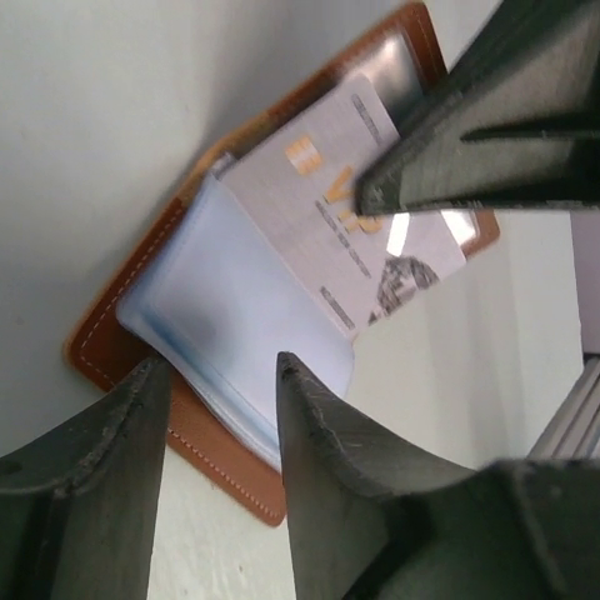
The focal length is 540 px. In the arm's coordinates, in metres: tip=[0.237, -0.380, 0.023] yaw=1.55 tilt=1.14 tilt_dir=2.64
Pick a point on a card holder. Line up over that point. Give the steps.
Card holder: pixel (106, 350)
Where the gripper would land: (205, 364)
Gap right in the picture ~ -0.025 m
Gap up in the picture ~ 0.004 m
Picture right, in the arm's axes = (cos(yaw), sin(yaw)) = (cos(1.55), sin(1.55)) = (0.021, 1.000)
Picture up, in the arm's axes = (-sin(yaw), cos(yaw)) = (-1.000, 0.021)
Move = gap right * picture right + gap up * picture up = -0.025 * (0.021, 1.000) + 0.004 * (-1.000, 0.021) = (-0.005, -0.025) m
New position = tip + move = (0.237, -0.380) + (-0.005, -0.025) = (0.232, -0.405) m
Distance to move = sqrt((-0.005)**2 + (-0.025)**2) = 0.025 m
Already lined up (within 0.02 m)? 0.025 >= 0.02, so no
